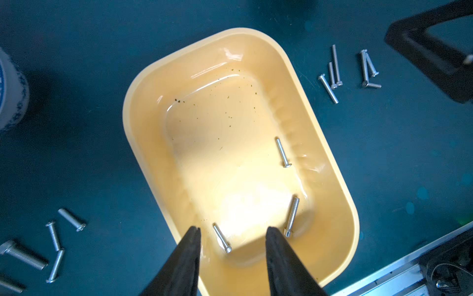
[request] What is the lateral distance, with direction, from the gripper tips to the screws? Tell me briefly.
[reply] That's 6.4 centimeters right.
